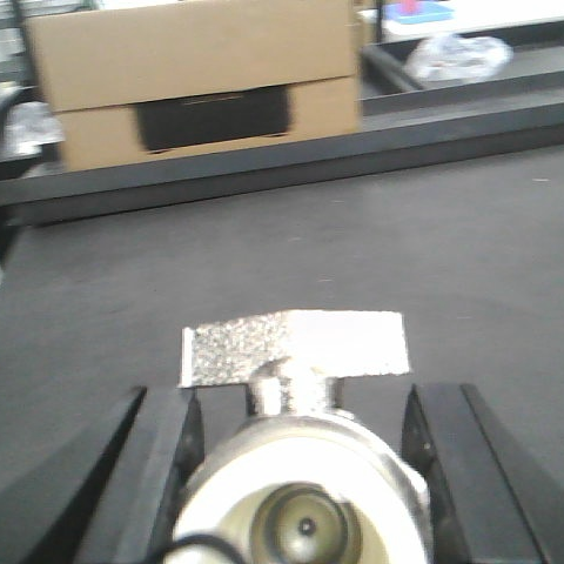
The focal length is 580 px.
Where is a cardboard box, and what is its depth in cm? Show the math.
Pixel: (193, 76)
Opposite edges: (45, 95), (355, 58)
Size in the image = sqrt((355 - 45)**2 + (95 - 58)**2) = 312 px
Real size ~ 45.8 cm
Distance = focal length * real size / size in the image = 580 * 45.8 / 312 = 85.1 cm
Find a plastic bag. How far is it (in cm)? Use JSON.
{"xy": [443, 58], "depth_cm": 163.8}
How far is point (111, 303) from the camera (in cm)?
71.2
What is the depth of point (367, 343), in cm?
13.0
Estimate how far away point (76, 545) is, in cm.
7.6
